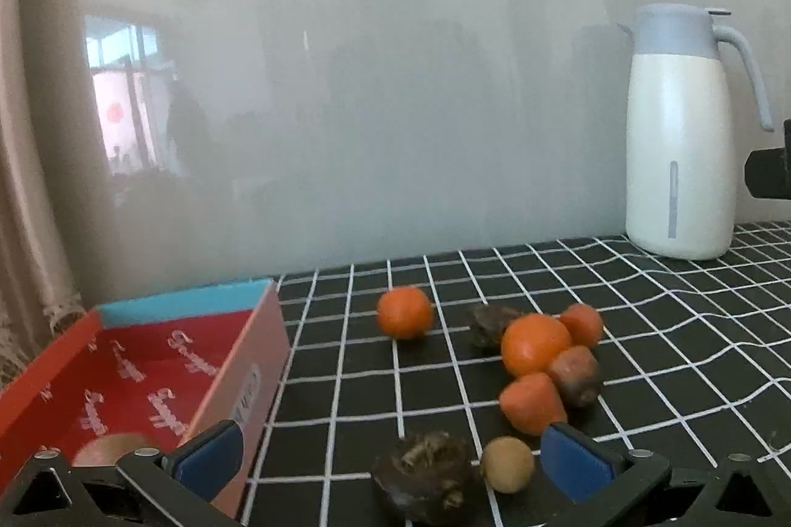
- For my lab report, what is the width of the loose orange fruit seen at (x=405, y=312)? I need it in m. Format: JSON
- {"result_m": 0.041}
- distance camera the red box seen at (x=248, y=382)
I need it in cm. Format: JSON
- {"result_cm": 23.9}
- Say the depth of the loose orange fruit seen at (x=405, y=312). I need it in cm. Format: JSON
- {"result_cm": 31.7}
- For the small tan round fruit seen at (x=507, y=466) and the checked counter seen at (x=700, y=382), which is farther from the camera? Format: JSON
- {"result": "checked counter"}
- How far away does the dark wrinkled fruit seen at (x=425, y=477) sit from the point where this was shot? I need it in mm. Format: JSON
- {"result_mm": 180}
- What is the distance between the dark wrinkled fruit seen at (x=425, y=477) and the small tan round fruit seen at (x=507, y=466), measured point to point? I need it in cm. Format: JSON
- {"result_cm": 3.7}
